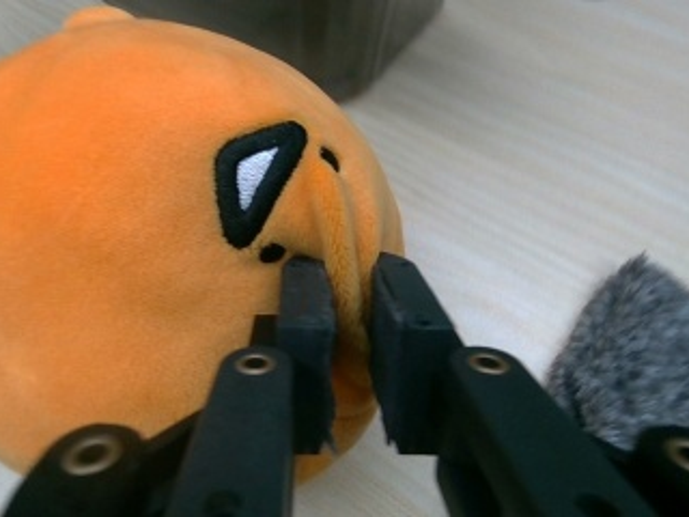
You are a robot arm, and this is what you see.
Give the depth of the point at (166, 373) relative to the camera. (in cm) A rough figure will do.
around 8 cm
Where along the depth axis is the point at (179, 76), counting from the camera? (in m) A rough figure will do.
around 0.08 m
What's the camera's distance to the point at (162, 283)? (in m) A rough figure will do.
around 0.08 m
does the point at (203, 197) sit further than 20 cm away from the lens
no
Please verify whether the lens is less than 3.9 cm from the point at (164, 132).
no
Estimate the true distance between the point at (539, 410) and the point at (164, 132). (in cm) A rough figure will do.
around 7 cm
